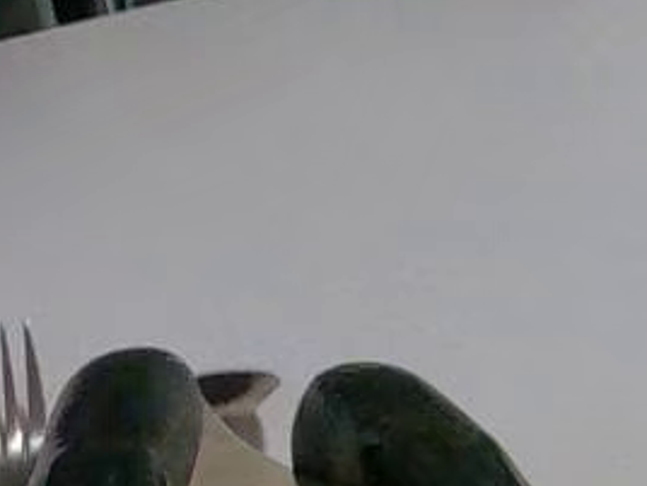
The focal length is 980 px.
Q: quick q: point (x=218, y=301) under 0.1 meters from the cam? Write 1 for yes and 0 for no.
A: 0
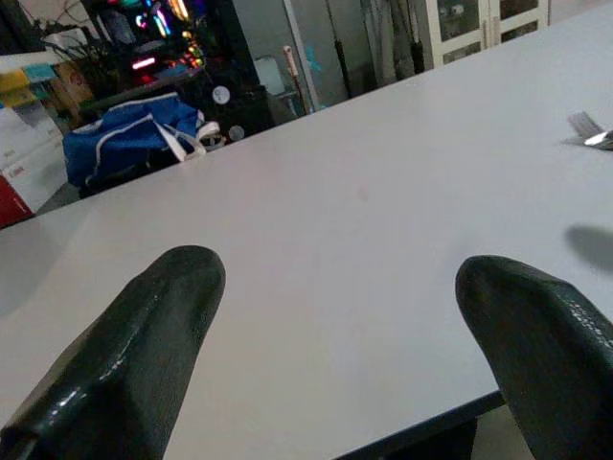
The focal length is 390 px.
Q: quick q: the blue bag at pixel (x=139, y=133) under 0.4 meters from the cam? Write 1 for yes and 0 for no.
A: 0
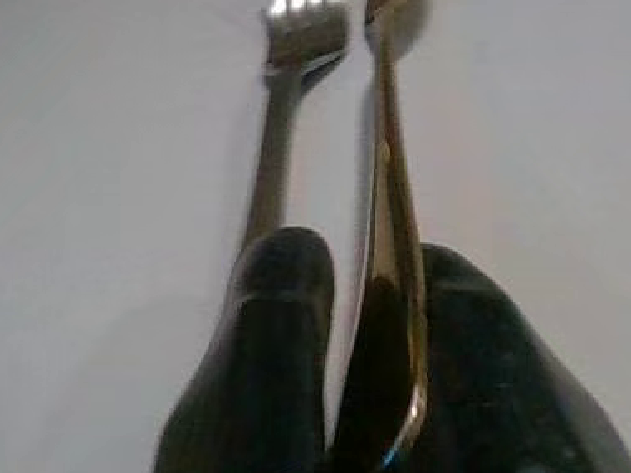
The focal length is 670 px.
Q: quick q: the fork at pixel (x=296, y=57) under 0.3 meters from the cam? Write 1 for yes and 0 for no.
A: 1
